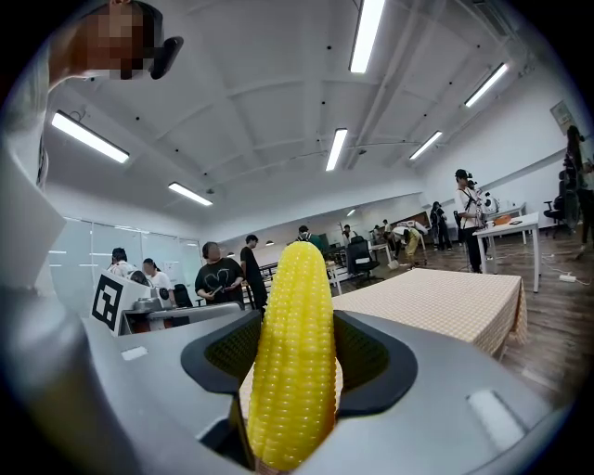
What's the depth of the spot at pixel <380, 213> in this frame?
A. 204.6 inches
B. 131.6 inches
A.
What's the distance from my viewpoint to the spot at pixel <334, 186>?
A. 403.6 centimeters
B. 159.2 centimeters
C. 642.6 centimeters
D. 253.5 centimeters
A.
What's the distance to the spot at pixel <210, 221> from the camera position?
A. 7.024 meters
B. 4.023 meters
B.
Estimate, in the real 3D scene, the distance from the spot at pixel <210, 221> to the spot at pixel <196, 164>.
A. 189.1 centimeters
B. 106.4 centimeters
A.
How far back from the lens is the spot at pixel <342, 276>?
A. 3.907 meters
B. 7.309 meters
A.
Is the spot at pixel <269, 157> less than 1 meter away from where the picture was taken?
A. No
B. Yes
A.
